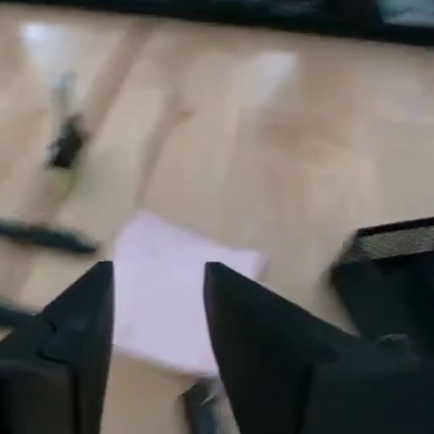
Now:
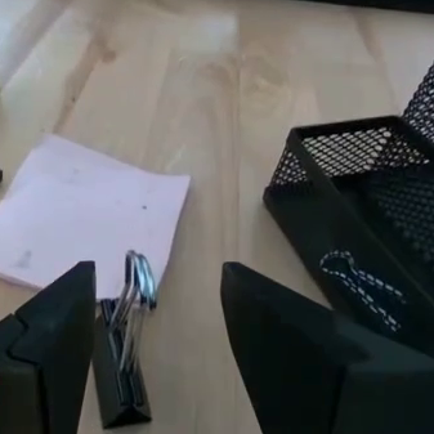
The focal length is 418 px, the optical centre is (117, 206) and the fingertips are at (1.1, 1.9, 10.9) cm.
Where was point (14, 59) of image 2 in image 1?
[98, 117]
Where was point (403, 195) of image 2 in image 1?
out of view
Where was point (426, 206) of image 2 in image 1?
out of view
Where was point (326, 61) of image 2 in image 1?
[387, 118]
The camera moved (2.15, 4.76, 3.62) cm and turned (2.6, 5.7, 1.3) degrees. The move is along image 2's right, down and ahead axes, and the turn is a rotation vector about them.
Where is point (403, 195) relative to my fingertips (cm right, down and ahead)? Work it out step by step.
Match in image 1: out of view, so can't triangulate
Depth ~ 17.0 cm
Right of the camera ~ 11.8 cm
Down from the camera ~ -0.5 cm
Offset = (right, down, depth) - fingertips = (11.8, -0.5, 17.0) - (1.1, 1.9, 10.9) = (10.7, -2.4, 6.1) cm
Between the fingers? no
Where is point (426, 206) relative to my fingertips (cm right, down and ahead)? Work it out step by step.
Match in image 1: out of view, so can't triangulate
Depth ~ 16.1 cm
Right of the camera ~ 12.1 cm
Down from the camera ~ 0.0 cm
Offset = (right, down, depth) - fingertips = (12.1, 0.0, 16.1) - (1.1, 1.9, 10.9) = (11.0, -1.9, 5.2) cm
Between the fingers? no
